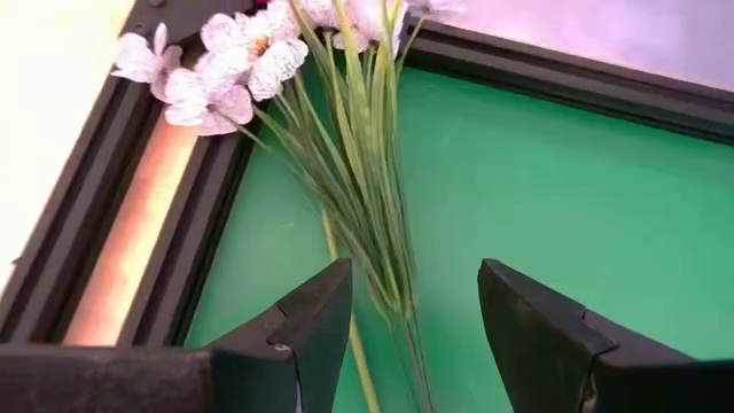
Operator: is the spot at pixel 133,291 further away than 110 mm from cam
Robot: Yep.
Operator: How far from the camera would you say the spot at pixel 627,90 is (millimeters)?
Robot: In this image, the depth of the spot at pixel 627,90 is roughly 206 mm.
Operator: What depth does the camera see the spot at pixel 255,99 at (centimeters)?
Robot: Measured from the camera, the spot at pixel 255,99 is 18.6 cm away.
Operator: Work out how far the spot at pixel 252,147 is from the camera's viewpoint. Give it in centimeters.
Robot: The camera is separated from the spot at pixel 252,147 by 20.1 cm.
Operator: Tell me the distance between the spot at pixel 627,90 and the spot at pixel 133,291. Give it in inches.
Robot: A straight line from the spot at pixel 627,90 to the spot at pixel 133,291 would be 11.0 in long.
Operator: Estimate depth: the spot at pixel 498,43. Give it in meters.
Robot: In this image, the depth of the spot at pixel 498,43 is roughly 0.214 m.
